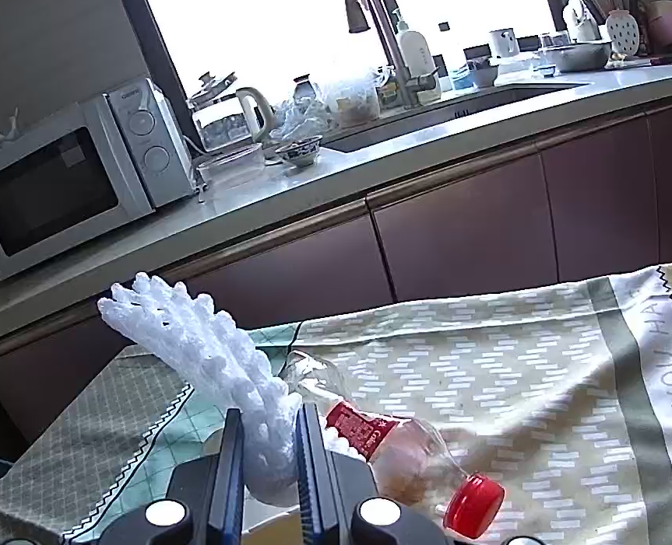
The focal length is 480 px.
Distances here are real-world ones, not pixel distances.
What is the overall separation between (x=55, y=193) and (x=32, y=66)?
20.33 inches

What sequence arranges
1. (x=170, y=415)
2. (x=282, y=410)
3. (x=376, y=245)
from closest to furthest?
(x=282, y=410) → (x=170, y=415) → (x=376, y=245)

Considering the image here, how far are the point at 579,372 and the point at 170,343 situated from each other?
28.1 centimetres

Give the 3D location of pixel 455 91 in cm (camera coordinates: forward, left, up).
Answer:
(124.7, -34.6, 50.6)

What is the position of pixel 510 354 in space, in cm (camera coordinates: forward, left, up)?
(34.5, -13.5, -6.0)

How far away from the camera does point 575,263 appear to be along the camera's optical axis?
34.44 inches

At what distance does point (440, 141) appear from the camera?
73.7 centimetres

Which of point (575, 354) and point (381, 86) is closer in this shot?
point (575, 354)

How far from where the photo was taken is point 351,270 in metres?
0.76

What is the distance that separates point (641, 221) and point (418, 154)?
57.5 cm

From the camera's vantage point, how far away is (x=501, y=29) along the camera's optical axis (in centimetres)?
126.1

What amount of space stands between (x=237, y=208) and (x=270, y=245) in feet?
0.25

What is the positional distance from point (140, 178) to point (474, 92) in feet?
3.02

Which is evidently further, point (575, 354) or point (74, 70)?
point (74, 70)

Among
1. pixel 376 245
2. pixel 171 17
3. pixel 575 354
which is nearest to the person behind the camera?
pixel 575 354

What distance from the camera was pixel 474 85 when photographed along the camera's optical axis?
125.4 centimetres

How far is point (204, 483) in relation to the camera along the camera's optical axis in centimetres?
8.5

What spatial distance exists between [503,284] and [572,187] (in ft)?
0.78

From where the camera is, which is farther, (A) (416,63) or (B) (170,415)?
(A) (416,63)

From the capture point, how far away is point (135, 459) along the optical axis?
1.134 feet

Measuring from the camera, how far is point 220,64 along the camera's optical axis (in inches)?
49.23

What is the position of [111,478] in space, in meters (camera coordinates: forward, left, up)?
(0.328, 0.178, -0.166)

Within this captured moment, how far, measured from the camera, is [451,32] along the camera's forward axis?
1215 mm
